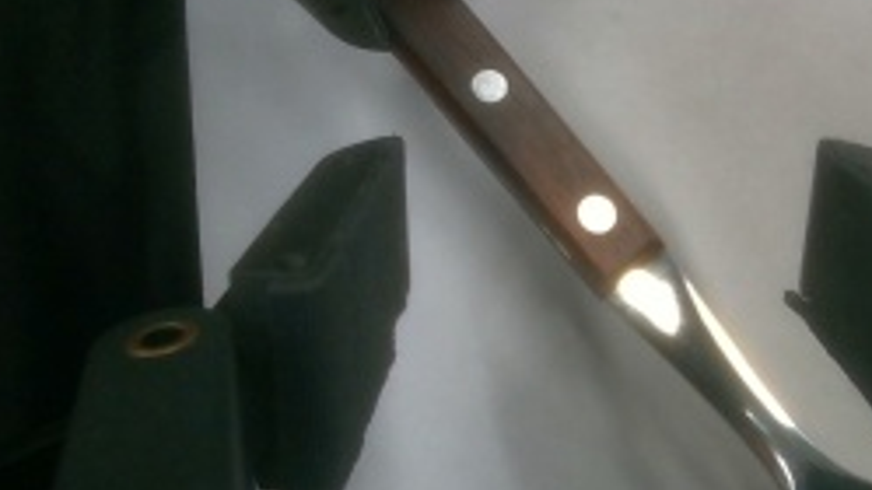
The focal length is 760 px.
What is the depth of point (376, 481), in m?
0.12
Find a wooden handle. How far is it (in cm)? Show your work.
Location: (492, 99)
Endpoints: (425, 90), (490, 36)
Apparent size = √((490 - 425)² + (90 - 36)²) = 85 px
Real size ≈ 1.4 cm
Depth = focal length · real size / apparent size = 760 · 1.4 / 85 = 12.5 cm
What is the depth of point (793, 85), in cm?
15.4
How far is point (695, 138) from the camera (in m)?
0.15
